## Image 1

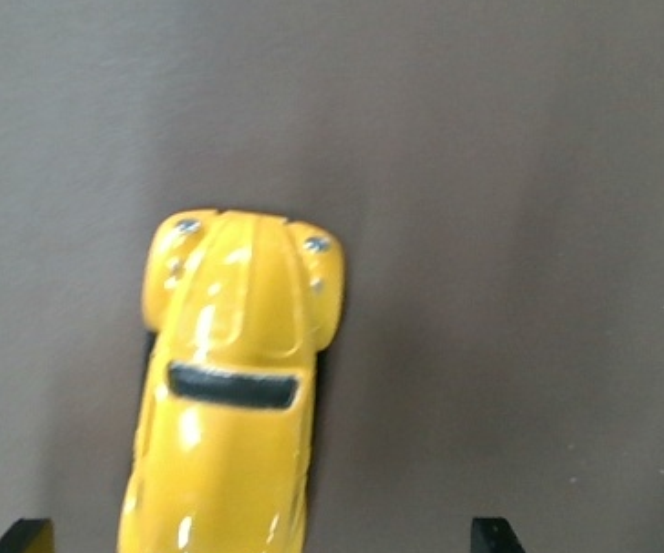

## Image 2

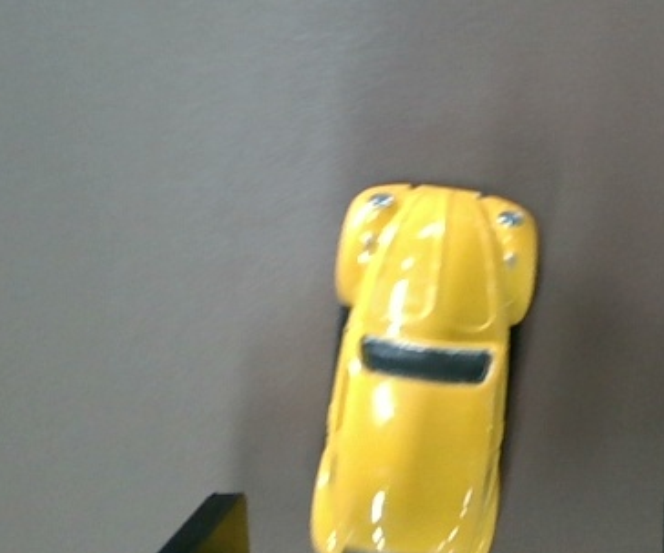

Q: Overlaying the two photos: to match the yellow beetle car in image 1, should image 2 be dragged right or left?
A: left
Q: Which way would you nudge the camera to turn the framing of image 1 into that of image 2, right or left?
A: left
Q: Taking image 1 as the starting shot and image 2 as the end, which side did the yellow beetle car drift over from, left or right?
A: left
